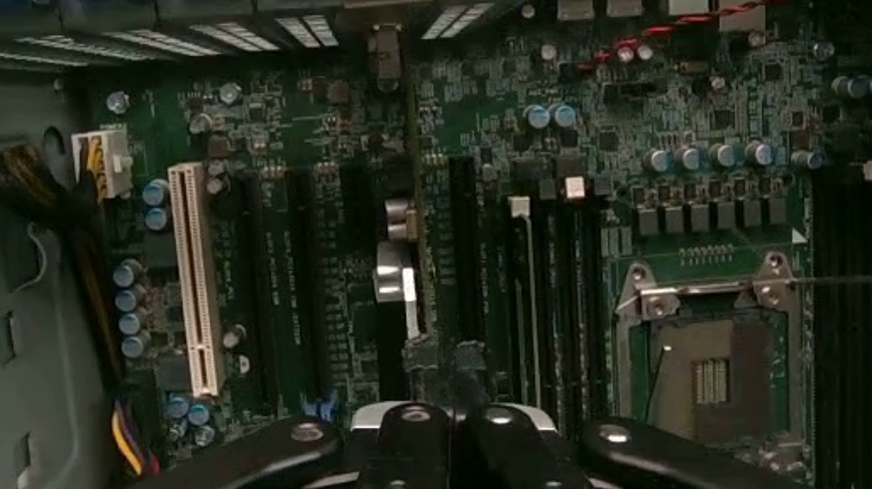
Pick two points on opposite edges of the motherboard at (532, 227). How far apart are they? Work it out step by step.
True size ≈ 27.6 cm
Edge pixels: (106, 214), (812, 236)
Size in pixels = √((812 − 106)² + (236 − 214)²) = 706 px
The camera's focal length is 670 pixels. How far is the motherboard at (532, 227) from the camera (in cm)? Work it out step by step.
Distance = focal length × true size ÷ size in pixels = 670 × 27.6 ÷ 706 = 26.2 cm
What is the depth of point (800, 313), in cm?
26.6
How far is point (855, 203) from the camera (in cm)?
26.3
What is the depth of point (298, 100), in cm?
25.1
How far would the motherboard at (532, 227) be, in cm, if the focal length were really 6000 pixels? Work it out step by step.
Distance = focal length × true size ÷ size in pixels = 6000 × 27.6 ÷ 706 = 234.6 cm
